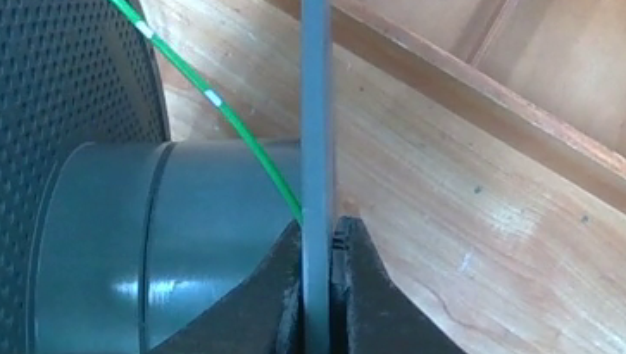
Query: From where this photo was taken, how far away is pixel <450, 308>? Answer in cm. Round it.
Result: Around 30 centimetres.
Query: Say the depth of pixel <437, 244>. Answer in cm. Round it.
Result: That's 30 centimetres.
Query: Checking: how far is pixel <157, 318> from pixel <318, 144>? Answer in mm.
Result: That's roughly 65 millimetres.
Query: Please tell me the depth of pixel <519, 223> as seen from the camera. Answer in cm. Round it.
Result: 30 centimetres or so.
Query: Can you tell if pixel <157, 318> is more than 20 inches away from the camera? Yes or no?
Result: No
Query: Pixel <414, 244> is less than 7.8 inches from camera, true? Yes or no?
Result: No
